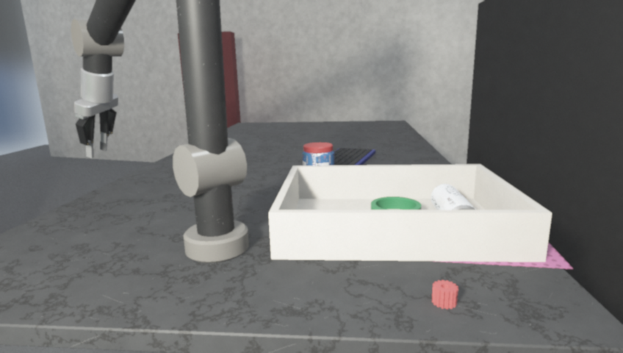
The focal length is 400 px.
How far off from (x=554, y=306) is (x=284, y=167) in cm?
83.3

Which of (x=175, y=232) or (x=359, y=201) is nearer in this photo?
(x=175, y=232)

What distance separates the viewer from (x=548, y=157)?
4.306 feet

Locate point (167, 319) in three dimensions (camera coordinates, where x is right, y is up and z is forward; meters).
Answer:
(-0.168, -0.167, 0.468)

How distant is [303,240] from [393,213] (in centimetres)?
13.8

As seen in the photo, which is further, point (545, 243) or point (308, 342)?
point (545, 243)

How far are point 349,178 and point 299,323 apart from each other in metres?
0.452

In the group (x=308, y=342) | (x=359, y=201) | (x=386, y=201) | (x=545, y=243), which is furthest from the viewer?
(x=359, y=201)

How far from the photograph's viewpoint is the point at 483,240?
578 mm

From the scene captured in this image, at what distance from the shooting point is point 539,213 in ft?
1.842

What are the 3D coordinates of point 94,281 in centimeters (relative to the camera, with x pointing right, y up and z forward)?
(-30.4, -14.6, 56.0)

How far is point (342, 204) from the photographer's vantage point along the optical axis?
2.768 ft

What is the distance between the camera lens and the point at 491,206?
756mm

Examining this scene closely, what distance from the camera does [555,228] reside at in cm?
127.0

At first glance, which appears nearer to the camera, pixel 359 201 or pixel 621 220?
pixel 359 201

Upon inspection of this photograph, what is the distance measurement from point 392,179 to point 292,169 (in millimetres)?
215

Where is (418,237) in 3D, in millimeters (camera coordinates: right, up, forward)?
(156, -89, 584)

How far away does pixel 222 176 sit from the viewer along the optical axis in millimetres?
591

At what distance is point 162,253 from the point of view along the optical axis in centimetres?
64.3

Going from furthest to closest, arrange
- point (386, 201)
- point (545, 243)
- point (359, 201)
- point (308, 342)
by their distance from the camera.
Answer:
point (359, 201)
point (386, 201)
point (545, 243)
point (308, 342)

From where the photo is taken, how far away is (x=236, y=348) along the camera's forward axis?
1.455ft

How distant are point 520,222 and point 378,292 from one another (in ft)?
0.760

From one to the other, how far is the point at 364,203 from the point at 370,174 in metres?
0.064
